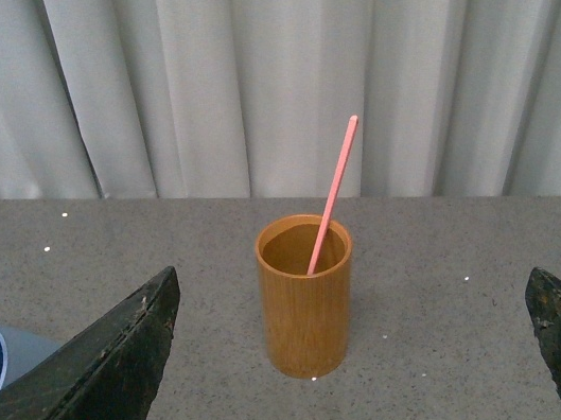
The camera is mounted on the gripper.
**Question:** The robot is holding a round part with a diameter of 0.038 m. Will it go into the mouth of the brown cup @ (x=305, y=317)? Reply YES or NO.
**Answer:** YES

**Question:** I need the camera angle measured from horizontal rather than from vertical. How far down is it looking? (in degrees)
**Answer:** approx. 35°

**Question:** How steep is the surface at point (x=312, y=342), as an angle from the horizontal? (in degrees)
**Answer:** approx. 90°

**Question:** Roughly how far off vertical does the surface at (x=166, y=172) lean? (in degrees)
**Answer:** approx. 4°

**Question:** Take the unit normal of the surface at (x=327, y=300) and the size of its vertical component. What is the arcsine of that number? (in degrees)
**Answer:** approx. 2°

